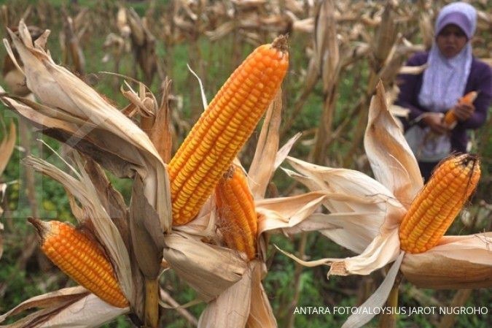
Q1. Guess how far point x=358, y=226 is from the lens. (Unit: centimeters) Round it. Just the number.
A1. 65

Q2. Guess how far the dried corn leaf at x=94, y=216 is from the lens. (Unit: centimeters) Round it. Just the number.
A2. 58

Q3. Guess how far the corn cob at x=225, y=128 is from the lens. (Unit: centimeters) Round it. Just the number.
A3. 53

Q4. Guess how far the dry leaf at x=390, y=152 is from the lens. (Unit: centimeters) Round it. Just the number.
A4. 69

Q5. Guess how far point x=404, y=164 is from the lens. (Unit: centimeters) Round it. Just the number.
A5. 68

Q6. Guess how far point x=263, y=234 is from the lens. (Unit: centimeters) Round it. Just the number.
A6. 61

